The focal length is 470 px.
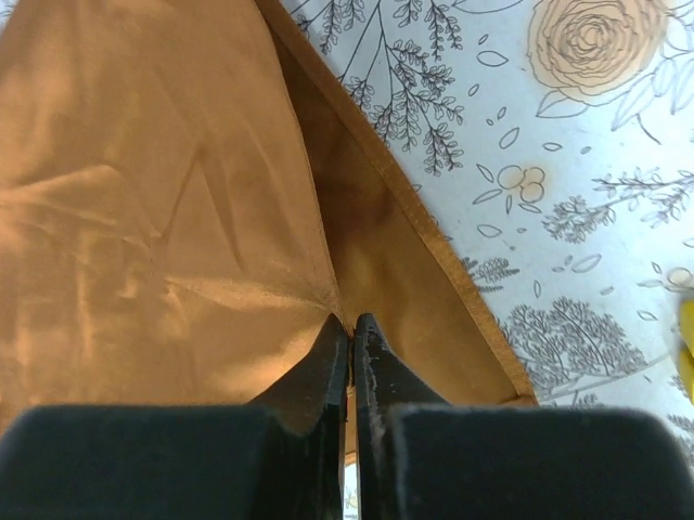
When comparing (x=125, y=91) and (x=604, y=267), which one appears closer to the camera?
(x=604, y=267)

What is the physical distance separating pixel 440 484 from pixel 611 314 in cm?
18.2

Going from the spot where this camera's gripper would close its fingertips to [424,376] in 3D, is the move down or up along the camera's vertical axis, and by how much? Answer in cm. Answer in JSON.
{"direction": "down", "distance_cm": 3.4}

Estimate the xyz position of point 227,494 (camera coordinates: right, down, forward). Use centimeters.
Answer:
(-0.8, 1.5, 3.0)

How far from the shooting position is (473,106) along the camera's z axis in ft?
0.545

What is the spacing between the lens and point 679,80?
0.145 meters

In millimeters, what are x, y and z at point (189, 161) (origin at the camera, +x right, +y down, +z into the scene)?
(-69, -43, 205)

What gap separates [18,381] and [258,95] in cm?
26.7

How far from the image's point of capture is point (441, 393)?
219mm

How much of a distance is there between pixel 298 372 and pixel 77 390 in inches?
10.29

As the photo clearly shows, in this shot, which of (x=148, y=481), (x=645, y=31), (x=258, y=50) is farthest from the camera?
(x=258, y=50)

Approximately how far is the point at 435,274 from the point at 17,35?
0.696ft

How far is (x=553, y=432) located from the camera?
0.107 ft

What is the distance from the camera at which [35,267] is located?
0.871 ft

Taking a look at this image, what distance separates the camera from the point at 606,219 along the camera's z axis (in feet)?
0.554

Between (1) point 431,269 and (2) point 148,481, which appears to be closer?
(2) point 148,481

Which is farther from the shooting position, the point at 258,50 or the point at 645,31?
the point at 258,50

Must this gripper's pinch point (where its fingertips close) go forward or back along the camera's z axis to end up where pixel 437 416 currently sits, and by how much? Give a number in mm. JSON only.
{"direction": "back", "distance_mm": 116}

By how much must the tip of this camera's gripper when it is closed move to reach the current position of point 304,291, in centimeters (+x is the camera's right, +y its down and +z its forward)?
(-2.0, -0.6, 5.7)

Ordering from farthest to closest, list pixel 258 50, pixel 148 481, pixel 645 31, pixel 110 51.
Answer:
pixel 110 51
pixel 258 50
pixel 645 31
pixel 148 481

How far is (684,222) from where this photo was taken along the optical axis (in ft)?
0.529

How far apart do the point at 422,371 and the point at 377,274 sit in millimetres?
52

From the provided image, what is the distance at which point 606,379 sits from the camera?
0.196 m

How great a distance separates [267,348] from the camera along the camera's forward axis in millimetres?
227

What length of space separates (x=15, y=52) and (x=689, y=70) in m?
0.268

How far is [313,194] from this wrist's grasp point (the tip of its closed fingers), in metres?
0.068

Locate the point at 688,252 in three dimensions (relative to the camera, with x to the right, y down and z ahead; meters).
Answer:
(0.123, -0.003, 0.165)
